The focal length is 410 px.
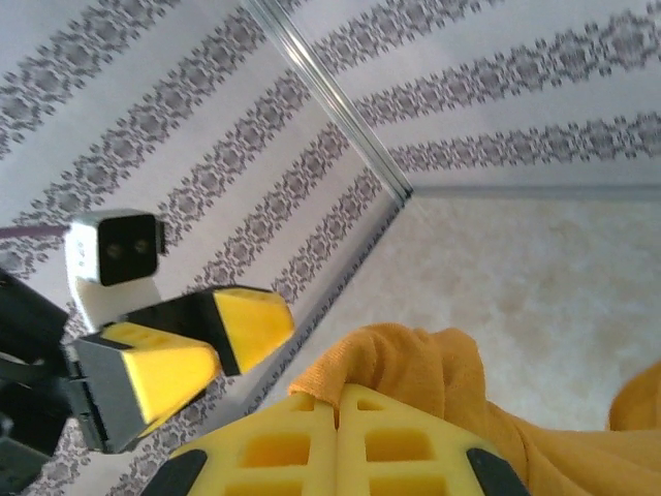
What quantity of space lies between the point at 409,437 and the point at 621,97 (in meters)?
0.596

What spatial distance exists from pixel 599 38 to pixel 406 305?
450 mm

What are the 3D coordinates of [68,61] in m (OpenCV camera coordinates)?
(-0.395, -0.287, 0.605)

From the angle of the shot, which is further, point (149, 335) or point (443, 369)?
point (149, 335)

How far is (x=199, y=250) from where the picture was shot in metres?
0.752

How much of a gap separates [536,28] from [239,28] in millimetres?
500

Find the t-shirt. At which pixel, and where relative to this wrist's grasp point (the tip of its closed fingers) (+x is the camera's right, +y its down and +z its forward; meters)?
[423,357], offset (0.024, -0.008, 0.013)

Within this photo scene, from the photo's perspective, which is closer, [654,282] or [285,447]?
[285,447]

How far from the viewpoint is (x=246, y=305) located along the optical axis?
0.840ft

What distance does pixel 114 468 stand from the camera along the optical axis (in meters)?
0.716

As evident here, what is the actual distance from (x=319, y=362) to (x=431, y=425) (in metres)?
0.028

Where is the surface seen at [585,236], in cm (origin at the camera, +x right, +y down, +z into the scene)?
(35.6, -2.3, 56.3)

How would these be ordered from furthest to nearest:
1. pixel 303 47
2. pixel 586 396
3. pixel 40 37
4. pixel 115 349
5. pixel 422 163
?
pixel 422 163, pixel 303 47, pixel 40 37, pixel 586 396, pixel 115 349

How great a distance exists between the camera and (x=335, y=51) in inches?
29.52

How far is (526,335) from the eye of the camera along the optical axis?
20.69 inches

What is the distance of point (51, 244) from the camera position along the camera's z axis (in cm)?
62.6

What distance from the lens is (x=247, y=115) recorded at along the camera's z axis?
764 mm

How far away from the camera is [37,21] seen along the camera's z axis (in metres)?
0.579
